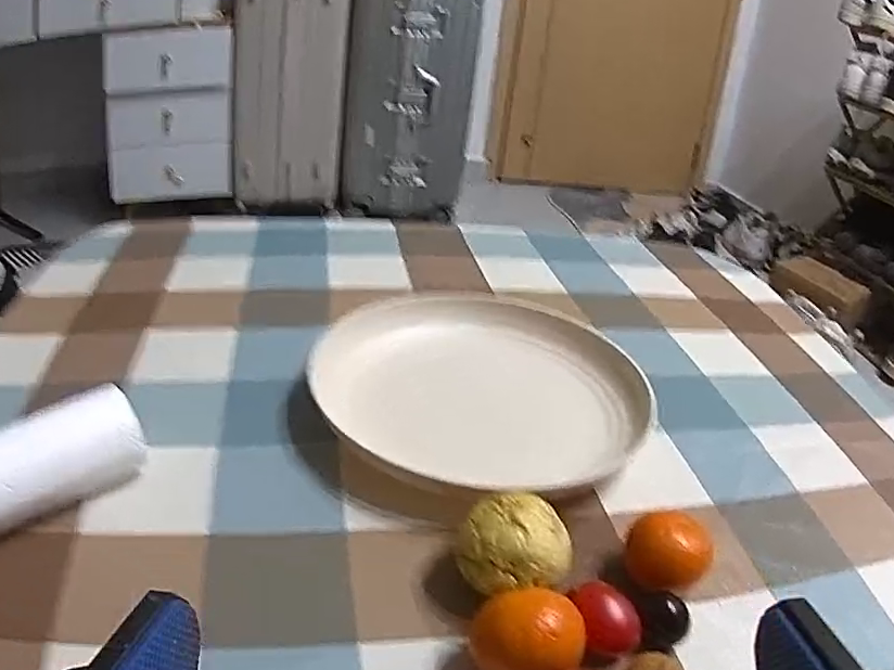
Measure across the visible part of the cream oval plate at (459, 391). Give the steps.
Actual span ~ 20.0 cm
Edge pixels: (308, 362), (651, 424)
Apparent span = sqrt((651 - 308)**2 + (424 - 362)**2) = 349 px
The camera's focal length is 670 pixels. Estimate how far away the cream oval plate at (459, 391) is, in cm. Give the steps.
Distance = focal length * actual span / apparent span = 670 * 20.0 / 349 = 38.4 cm
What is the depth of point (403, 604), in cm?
27.3
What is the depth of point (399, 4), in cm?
148.7
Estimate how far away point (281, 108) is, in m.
1.574
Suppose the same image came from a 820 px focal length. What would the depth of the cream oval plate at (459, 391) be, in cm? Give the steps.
Distance = focal length * actual span / apparent span = 820 * 20.0 / 349 = 47.0 cm
